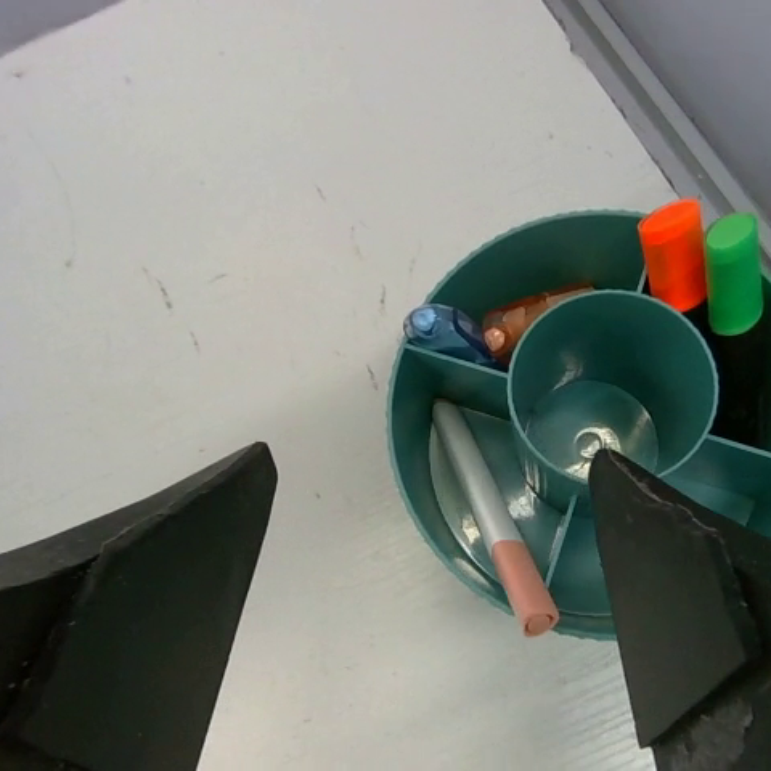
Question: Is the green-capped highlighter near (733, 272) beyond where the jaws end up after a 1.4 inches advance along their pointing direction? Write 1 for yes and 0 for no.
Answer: 1

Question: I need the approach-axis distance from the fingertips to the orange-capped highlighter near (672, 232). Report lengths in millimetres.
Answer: 89 millimetres

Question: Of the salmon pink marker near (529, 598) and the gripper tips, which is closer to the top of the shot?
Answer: the gripper tips

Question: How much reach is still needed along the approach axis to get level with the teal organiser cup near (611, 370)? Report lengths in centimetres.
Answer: 8.9 centimetres

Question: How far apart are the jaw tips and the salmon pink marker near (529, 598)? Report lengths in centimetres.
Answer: 6.5 centimetres

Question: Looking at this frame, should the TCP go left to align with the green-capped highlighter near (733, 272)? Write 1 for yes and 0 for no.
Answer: 0

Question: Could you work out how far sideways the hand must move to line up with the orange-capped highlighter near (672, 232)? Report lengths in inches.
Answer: 3.0 inches right

